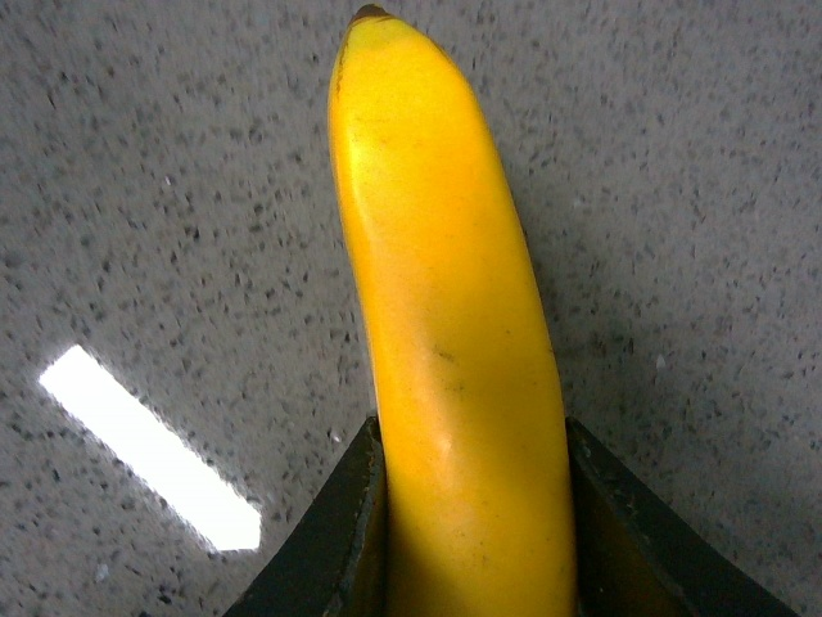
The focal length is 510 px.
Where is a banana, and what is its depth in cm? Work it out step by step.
Location: (451, 334)
Edges: (365, 325), (541, 303)
Apparent size = √((541 − 365)² + (325 − 303)²) = 177 px
Physical size ≈ 3.0 cm
Depth = focal length × physical size ÷ apparent size = 510 × 3.0 ÷ 177 = 8.6 cm
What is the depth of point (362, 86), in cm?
8.8
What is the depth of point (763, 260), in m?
0.137
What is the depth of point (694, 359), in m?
0.131
